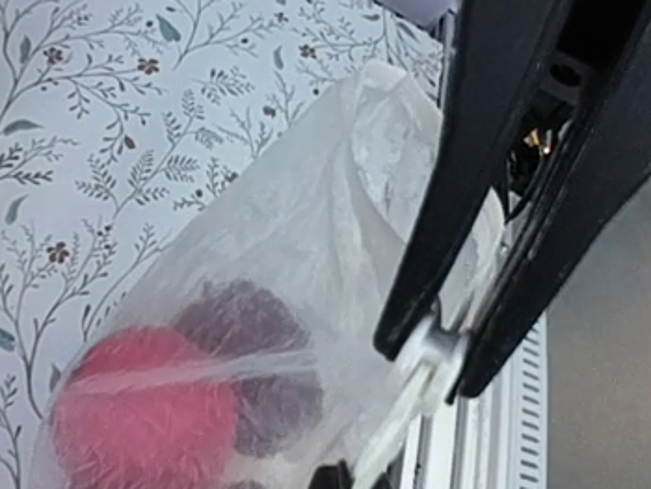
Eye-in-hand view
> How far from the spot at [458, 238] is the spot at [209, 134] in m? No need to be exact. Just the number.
0.39
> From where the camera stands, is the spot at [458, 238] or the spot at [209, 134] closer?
spot at [458, 238]
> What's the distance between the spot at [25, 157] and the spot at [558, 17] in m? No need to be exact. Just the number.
0.37
